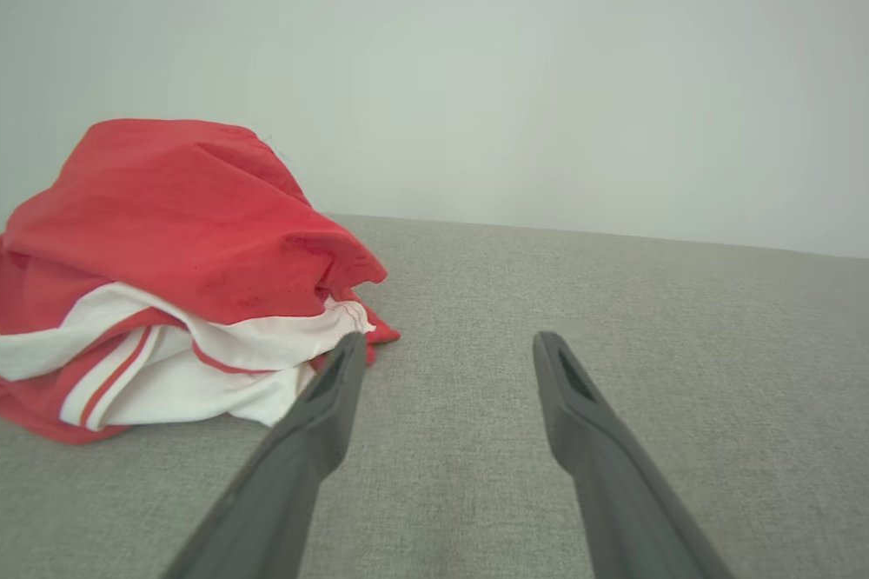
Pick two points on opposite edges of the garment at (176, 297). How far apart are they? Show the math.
True size ≈ 18.5 cm
Opposite edges: (38, 433), (295, 182)
Size in the image = sqrt((295 - 38)^2 + (433 - 182)^2) = 359 px
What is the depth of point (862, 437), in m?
0.23
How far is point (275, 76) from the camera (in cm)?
52.0
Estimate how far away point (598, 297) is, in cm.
31.8
